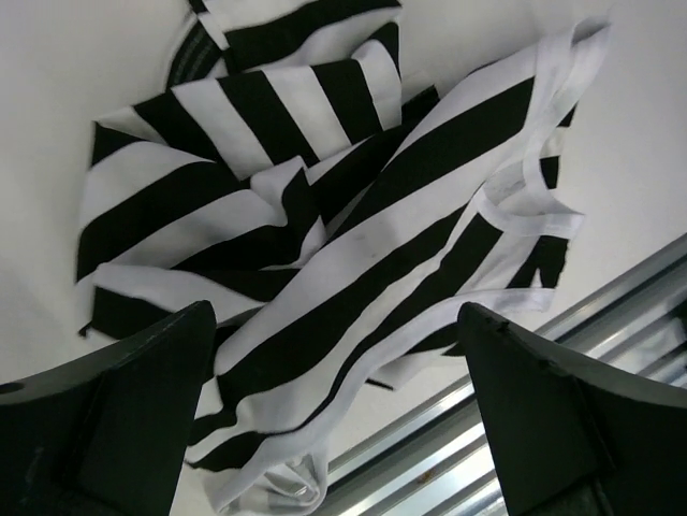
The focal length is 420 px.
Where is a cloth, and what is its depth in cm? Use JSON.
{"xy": [273, 190], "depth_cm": 18.2}
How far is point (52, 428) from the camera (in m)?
0.067
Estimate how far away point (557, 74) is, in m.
0.189
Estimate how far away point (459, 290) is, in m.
0.221
